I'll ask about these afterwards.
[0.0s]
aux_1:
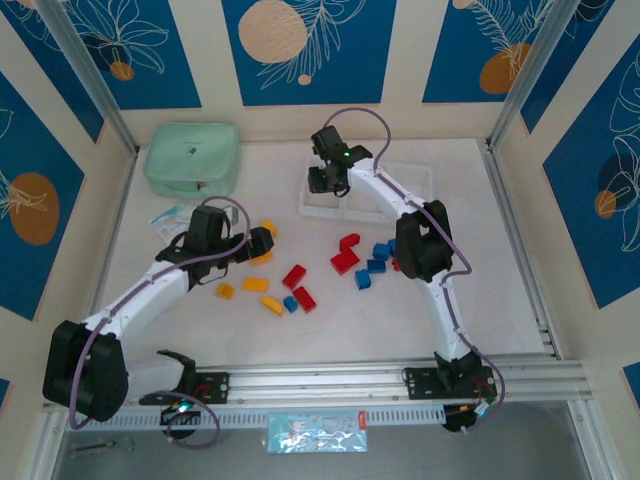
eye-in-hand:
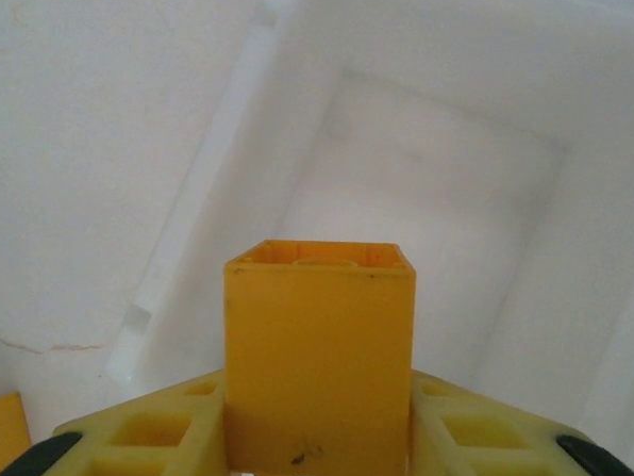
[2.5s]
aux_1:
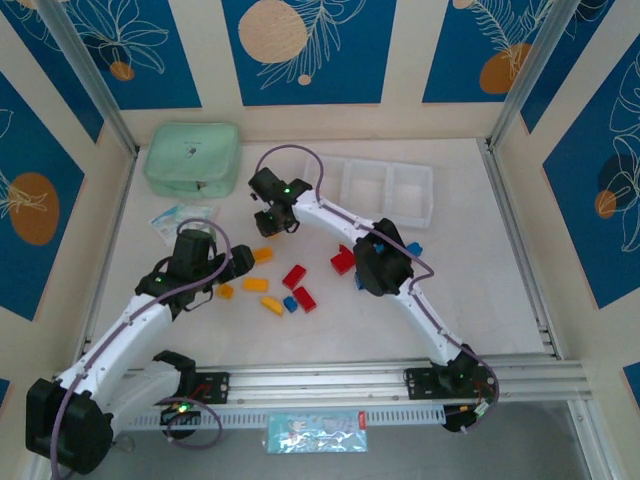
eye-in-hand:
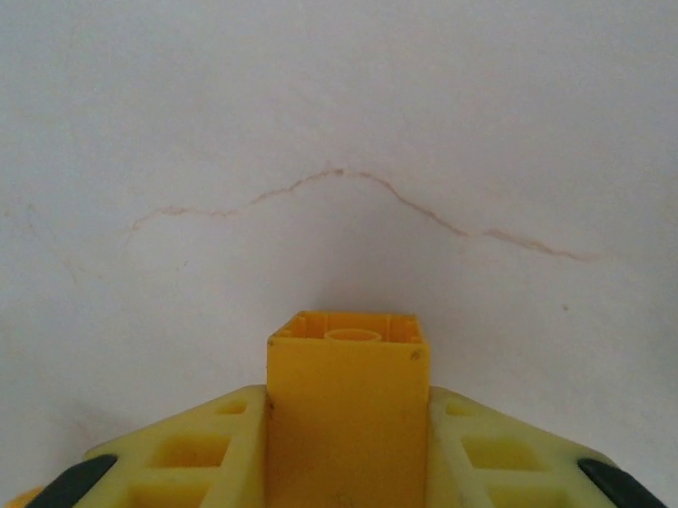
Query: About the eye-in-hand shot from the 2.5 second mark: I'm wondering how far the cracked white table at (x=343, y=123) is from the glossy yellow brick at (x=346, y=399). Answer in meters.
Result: 0.073
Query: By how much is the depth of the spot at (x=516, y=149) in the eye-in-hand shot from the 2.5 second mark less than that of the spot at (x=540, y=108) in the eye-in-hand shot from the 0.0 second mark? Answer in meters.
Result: 0.034
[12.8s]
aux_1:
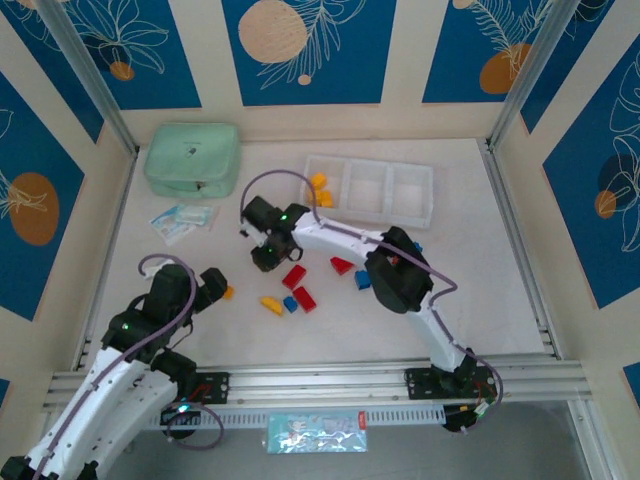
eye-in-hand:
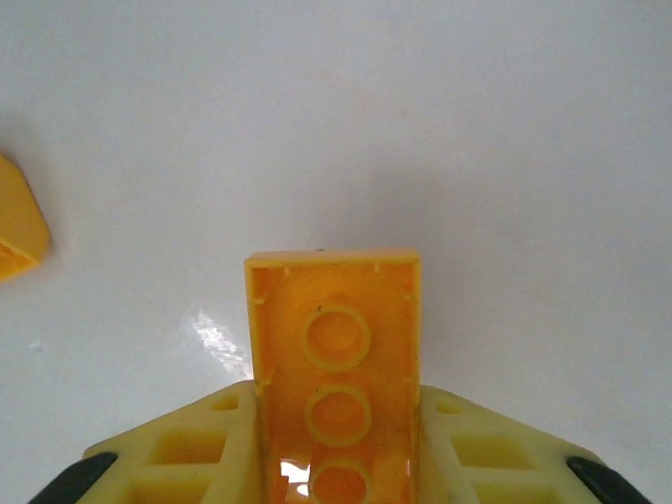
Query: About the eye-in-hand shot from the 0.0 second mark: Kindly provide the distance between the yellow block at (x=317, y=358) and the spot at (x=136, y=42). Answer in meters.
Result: 0.197
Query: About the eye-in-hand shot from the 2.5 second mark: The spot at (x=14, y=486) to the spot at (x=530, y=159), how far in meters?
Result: 0.184
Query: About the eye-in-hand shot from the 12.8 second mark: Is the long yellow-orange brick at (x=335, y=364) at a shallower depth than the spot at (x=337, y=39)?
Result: yes
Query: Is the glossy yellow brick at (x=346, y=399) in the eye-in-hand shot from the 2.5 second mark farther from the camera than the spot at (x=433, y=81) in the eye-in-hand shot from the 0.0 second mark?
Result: no
